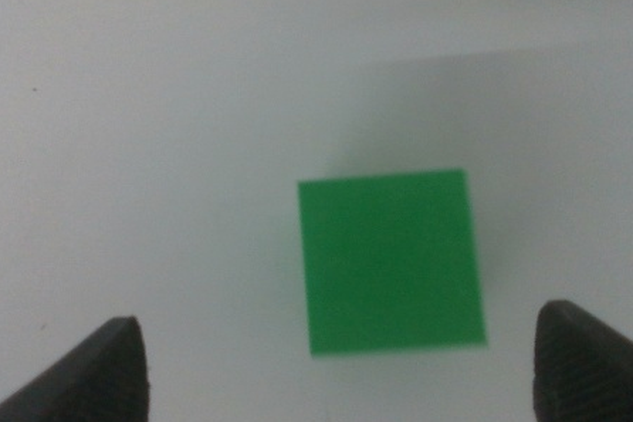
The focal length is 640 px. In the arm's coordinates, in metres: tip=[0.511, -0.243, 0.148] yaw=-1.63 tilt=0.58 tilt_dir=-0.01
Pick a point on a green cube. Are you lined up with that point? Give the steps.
Green cube: pixel (391, 267)
Spot straight below the gripper: (355, 342)
Gap right in the image ~ 0.012 m
Gap up in the image ~ 0.021 m
Image right, in the arm's axes = (cos(yaw), sin(yaw)) = (cos(-1.63), sin(-1.63)) = (-0.059, -0.998)
Image up, in the arm's axes = (-sin(yaw), cos(yaw)) = (0.998, -0.059)
Move = gap right * image right + gap up * image up = 0.012 * (-0.059, -0.998) + 0.021 * (0.998, -0.059) = (0.020, -0.013) m
Goal = tip + move = (0.511, -0.243) + (0.020, -0.013) = (0.531, -0.256) m
Distance to move = sqrt(0.020**2 + (-0.013)**2) = 0.024 m
Lined up (within 0.02 m)? 0.024 >= 0.02, so no
